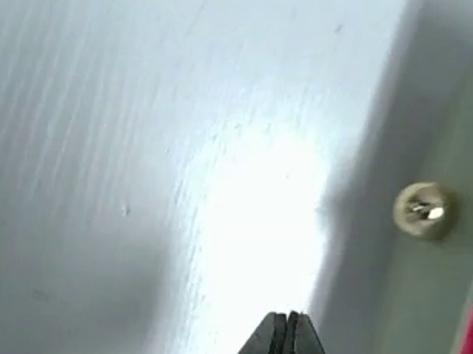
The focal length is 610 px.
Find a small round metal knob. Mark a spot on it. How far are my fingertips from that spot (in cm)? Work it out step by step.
Where the fingertips would meet: pixel (287, 328), depth ≈ 14.9 cm
Small round metal knob: pixel (424, 213), depth ≈ 22.2 cm
Ahead = object depth - fingertip depth = 22.2 - 14.9 = 7.3 cm
Right of the fingertips ≈ 4.7 cm
Down from the fingertips ≈ -3.4 cm
Total distance = √(ahead² + right² + down²) = √(7.3² + 4.7² + (-3.4)²) = 9.3 cm
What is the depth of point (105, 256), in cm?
25.3
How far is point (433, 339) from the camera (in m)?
0.20
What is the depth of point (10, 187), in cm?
24.1
